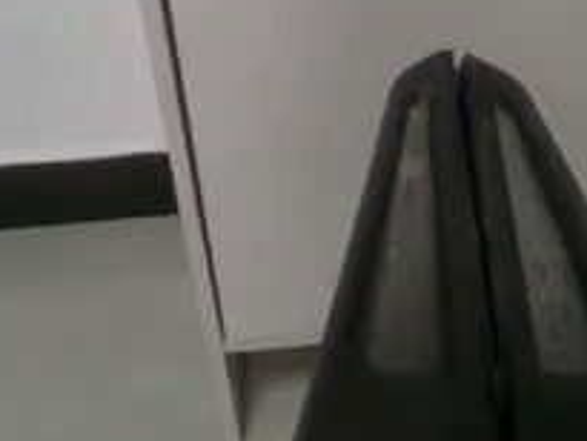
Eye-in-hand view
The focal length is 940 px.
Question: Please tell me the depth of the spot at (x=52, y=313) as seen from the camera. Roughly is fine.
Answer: 868 mm

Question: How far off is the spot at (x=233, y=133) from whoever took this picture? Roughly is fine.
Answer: 550 mm

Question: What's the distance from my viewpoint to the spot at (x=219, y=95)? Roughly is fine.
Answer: 528 mm

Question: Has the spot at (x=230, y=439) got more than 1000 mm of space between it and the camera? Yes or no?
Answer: No

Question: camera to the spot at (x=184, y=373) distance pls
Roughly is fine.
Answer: 823 mm

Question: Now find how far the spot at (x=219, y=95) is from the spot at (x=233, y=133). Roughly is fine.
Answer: 30 mm

